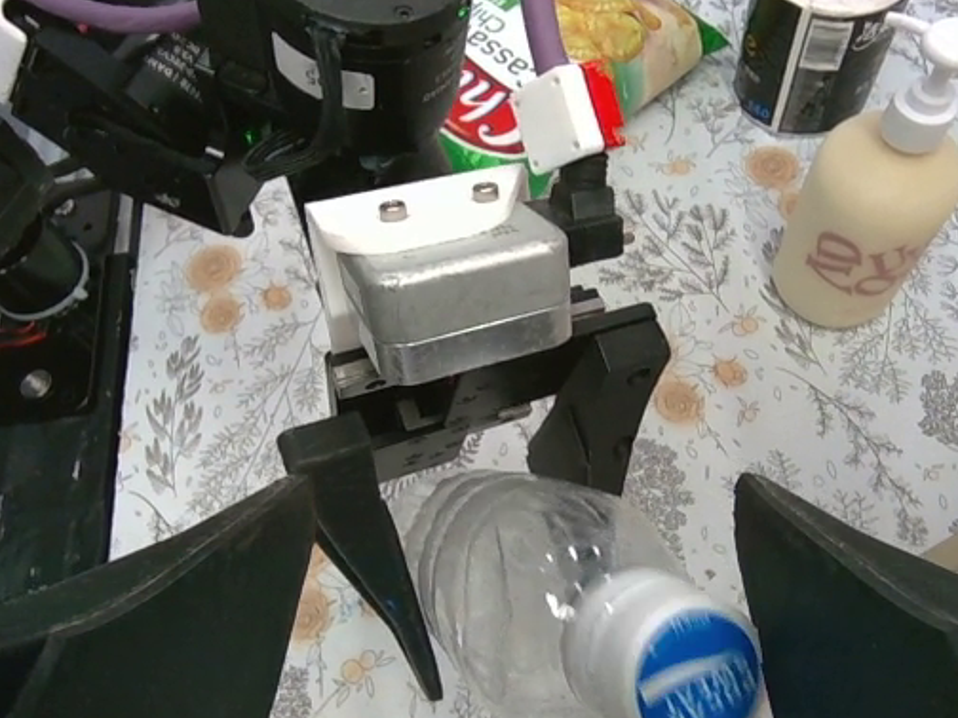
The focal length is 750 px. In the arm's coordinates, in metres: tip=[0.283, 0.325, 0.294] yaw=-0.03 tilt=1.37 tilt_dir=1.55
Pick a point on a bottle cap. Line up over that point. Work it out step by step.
Bottle cap: at (662, 660)
Where the gripper would land: (546, 682)
Offset right in the image ≈ 0.024 m
Offset up in the image ≈ -0.034 m, after correcting for the viewing angle (in raw pixels, the point is above the landing spot)
Image right, in the arm's axes = (cos(yaw), sin(yaw)) = (cos(-0.03), sin(-0.03)) = (1.000, -0.030)
Image up, in the arm's axes = (-sin(yaw), cos(yaw)) = (0.030, 1.000)
Move = offset right * image right + offset up * image up = 0.024 * (1.000, -0.030) + (-0.034) * (0.030, 1.000) = (0.023, -0.035) m
Target = tip + move = (0.283, 0.325) + (0.023, -0.035) = (0.306, 0.290) m
Distance to move = sqrt(0.023^2 + (-0.035)^2) = 0.042 m
Lined up to begin with (within 0.02 m)? 0.042 >= 0.02, so no
